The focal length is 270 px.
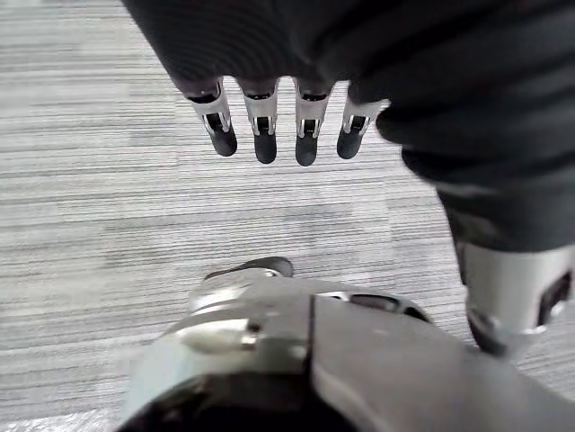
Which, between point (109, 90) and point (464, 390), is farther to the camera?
point (109, 90)

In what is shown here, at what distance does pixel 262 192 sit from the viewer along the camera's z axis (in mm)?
589

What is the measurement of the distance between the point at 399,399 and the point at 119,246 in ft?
1.930

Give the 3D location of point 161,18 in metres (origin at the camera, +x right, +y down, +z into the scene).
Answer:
(-0.032, -0.050, 0.066)

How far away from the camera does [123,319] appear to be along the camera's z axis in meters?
0.514

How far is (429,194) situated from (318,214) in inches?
10.87

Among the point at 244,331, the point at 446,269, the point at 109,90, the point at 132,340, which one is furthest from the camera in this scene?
the point at 446,269

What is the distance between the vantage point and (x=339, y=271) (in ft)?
1.970

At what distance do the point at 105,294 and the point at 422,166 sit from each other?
0.610 meters

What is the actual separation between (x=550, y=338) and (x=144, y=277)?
92.1 centimetres

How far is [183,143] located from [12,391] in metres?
0.553

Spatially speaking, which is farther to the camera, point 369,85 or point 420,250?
point 420,250

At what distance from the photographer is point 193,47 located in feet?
0.242

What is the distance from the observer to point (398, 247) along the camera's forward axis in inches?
24.65

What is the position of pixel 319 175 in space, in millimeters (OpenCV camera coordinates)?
(54, -111, 617)

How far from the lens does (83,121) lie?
545 mm

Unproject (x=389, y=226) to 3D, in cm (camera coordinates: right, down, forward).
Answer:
(21.6, 0.5, 62.8)

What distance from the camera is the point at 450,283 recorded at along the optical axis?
2.086ft

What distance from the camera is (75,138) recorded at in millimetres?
538

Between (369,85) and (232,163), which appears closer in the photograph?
(369,85)

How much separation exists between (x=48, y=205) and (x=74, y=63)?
299mm

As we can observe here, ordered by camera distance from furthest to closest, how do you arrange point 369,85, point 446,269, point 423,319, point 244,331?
point 446,269, point 423,319, point 244,331, point 369,85

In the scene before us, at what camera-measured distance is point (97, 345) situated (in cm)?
50.2
